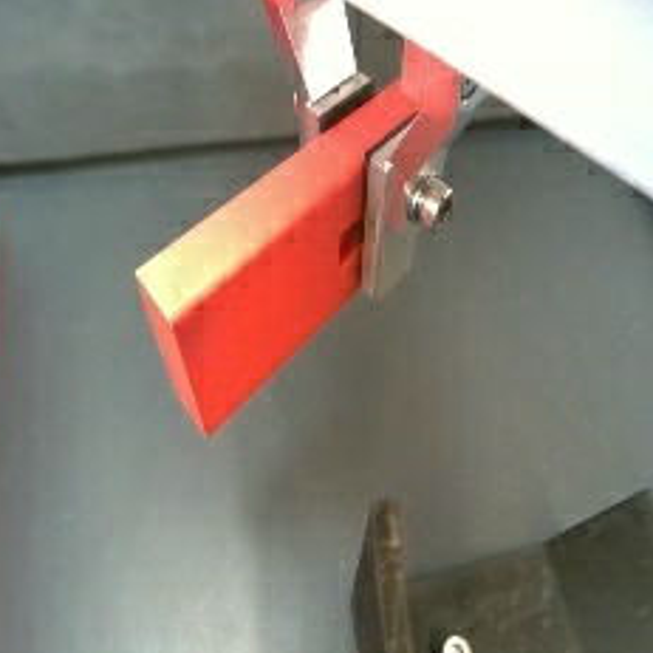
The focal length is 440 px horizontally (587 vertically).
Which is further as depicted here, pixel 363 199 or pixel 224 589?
pixel 224 589

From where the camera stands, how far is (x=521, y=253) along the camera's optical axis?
0.823 feet

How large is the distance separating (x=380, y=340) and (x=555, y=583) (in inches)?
4.19

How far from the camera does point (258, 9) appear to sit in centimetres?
26.9

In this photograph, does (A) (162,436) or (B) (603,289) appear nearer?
(A) (162,436)

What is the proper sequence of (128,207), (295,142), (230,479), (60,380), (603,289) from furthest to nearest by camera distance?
1. (295,142)
2. (128,207)
3. (603,289)
4. (60,380)
5. (230,479)

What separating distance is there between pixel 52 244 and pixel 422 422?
0.694ft

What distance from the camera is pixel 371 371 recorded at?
212 millimetres

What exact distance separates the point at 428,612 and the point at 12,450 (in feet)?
0.586

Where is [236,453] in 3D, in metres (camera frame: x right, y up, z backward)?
(-0.039, -0.041, -0.191)

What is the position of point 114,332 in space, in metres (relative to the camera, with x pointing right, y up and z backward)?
(-0.105, -0.002, -0.219)

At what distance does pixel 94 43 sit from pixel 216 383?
0.742 ft

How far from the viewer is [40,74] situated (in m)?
0.261

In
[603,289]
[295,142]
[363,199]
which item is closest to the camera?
[363,199]

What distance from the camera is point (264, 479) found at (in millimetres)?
186

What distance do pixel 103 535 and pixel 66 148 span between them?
186 mm

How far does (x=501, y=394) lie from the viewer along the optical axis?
0.208 meters

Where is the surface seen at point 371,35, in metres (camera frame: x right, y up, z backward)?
(0.028, 0.137, -0.278)

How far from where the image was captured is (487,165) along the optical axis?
0.286 m

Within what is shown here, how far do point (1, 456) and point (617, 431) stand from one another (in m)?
0.273

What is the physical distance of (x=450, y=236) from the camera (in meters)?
0.255

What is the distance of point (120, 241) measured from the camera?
24.7 cm
